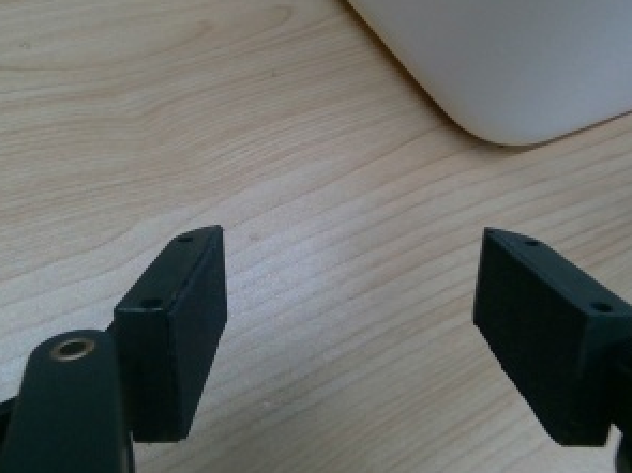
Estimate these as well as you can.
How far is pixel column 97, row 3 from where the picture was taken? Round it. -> 0.21 m
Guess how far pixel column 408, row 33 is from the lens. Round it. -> 0.19 m
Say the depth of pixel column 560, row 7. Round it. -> 0.14 m
